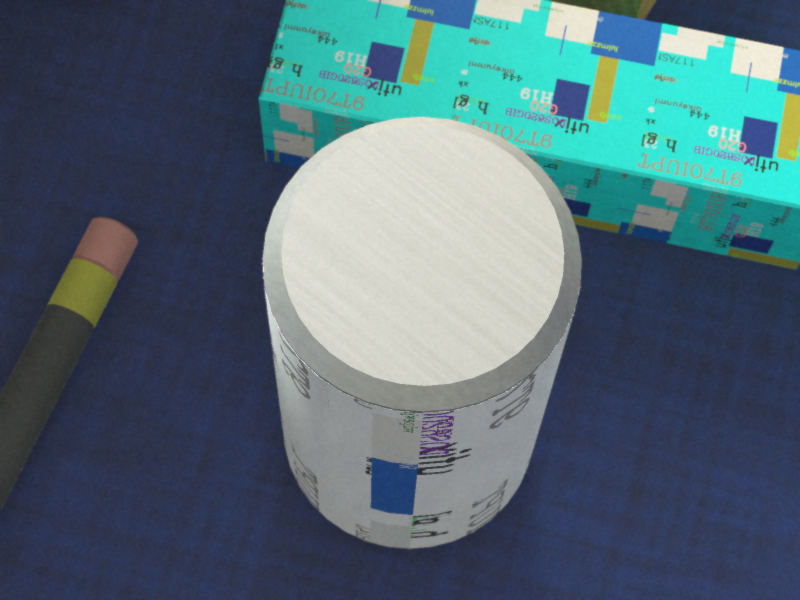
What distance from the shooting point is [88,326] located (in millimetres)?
487

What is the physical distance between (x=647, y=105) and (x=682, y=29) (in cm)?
2.5

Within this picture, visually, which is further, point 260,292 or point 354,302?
point 260,292

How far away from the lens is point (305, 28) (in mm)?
489

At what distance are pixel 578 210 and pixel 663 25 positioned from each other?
2.16 inches

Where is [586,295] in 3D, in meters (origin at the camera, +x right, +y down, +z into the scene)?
(0.051, -0.001, 0.504)

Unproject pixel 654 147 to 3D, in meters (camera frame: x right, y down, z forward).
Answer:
(0.066, -0.040, 0.478)

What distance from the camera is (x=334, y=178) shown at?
381mm

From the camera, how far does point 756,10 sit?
0.54 metres

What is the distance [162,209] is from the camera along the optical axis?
0.51 m

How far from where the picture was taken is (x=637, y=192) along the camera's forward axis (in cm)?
48.4

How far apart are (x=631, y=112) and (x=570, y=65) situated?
0.02 metres

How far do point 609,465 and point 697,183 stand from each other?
7.8cm

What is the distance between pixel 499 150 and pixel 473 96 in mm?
101

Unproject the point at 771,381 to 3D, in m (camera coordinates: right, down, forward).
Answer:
(0.101, 0.022, 0.496)

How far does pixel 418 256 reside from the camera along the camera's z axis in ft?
1.23

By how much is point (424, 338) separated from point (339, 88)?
13.2cm

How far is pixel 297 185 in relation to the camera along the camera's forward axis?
38.1 centimetres

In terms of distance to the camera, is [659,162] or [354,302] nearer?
[354,302]

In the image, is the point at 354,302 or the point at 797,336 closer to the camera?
the point at 354,302

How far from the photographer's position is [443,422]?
37.4 cm
